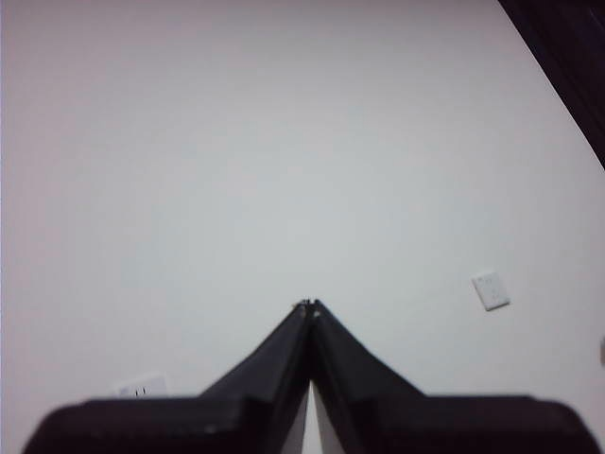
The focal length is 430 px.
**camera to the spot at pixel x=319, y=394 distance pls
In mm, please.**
roughly 105 millimeters

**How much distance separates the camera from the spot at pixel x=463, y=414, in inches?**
roughly 2.1 inches

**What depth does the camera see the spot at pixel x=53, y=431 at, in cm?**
roughly 4.8 centimeters

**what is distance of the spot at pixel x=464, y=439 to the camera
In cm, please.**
roughly 5.0 centimeters

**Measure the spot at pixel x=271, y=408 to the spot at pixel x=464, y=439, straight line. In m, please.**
roughly 0.034 meters

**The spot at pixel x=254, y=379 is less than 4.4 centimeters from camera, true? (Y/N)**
N

